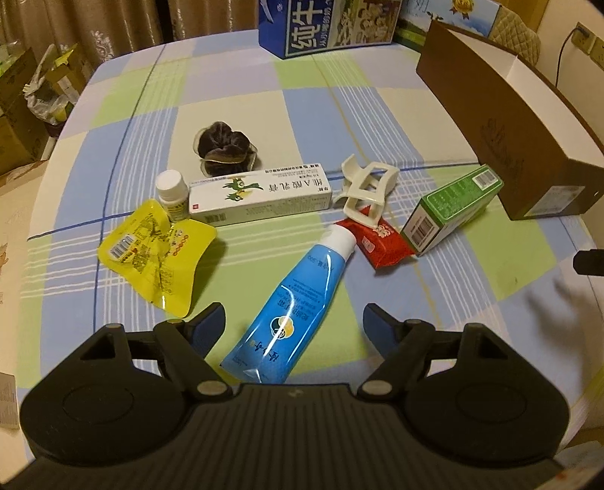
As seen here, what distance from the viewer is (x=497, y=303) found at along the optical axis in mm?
220

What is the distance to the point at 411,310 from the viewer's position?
0.713ft

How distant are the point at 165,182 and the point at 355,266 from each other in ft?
0.579

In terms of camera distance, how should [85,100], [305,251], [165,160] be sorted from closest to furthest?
[305,251]
[165,160]
[85,100]

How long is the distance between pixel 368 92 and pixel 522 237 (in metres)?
0.295

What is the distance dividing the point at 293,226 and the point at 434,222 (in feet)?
0.401

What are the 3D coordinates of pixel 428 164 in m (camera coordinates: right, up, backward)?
(0.160, 0.090, -0.305)

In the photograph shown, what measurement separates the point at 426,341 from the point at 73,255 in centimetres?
30.4

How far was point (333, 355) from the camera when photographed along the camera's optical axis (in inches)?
7.78

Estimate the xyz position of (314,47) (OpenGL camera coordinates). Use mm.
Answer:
(34, 340, -415)

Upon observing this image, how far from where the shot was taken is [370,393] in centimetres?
5.8

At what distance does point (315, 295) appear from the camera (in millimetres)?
204

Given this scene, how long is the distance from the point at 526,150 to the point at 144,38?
1555mm

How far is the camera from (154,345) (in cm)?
8.4

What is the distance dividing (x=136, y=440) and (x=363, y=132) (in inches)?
13.90

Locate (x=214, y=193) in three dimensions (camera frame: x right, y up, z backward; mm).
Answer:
(-70, 40, -238)

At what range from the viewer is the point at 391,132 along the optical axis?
12.93 inches

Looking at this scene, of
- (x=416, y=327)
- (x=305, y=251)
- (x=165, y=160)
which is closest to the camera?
(x=416, y=327)

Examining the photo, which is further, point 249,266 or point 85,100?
point 85,100

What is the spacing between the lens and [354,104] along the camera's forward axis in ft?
1.156

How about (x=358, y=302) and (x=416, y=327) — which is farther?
(x=358, y=302)

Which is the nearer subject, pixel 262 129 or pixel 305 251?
pixel 305 251

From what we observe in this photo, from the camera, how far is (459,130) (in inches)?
13.79
